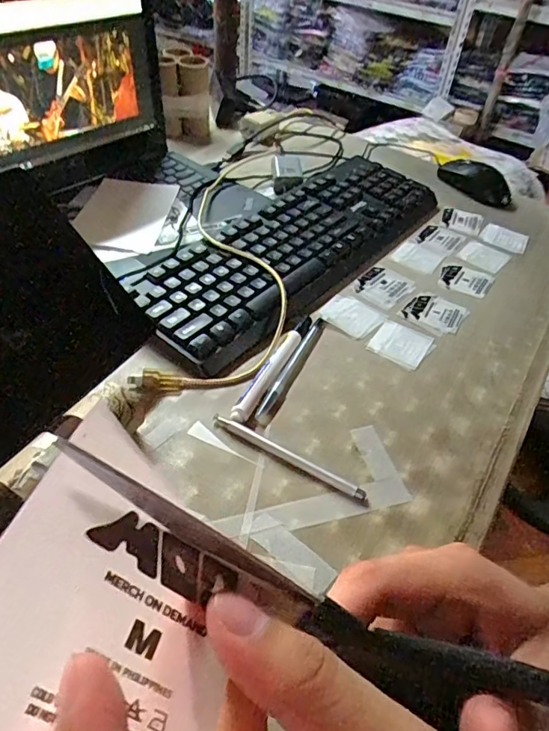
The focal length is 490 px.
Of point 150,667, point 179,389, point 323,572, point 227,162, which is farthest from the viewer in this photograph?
point 227,162

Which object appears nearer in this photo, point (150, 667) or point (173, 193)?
point (150, 667)

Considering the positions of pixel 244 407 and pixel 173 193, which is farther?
pixel 173 193

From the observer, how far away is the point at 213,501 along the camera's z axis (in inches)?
13.69

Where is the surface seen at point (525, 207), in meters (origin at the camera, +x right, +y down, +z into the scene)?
(0.363, -0.229, 0.717)

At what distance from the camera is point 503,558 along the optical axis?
114.1 centimetres

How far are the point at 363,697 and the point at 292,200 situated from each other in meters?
0.567

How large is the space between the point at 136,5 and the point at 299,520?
2.056ft

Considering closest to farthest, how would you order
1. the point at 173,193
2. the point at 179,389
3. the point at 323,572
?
the point at 323,572 → the point at 179,389 → the point at 173,193

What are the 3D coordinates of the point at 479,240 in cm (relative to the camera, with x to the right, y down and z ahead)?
(26.1, -16.0, 63.0)

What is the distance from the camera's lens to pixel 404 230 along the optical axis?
63.8 cm

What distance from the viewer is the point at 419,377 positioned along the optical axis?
17.76 inches

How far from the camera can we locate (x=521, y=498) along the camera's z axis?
122.2 centimetres

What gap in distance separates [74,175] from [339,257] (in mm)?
355

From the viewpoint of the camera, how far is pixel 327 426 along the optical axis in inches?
15.84

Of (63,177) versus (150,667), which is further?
(63,177)

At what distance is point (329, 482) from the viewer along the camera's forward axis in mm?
361

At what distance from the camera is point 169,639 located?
0.116 metres

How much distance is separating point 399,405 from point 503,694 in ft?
0.976

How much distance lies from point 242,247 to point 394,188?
253mm

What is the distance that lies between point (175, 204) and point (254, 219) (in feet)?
0.385

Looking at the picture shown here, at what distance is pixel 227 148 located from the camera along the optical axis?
0.764m

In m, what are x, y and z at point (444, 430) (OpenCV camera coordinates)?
(0.140, 0.054, 0.407)
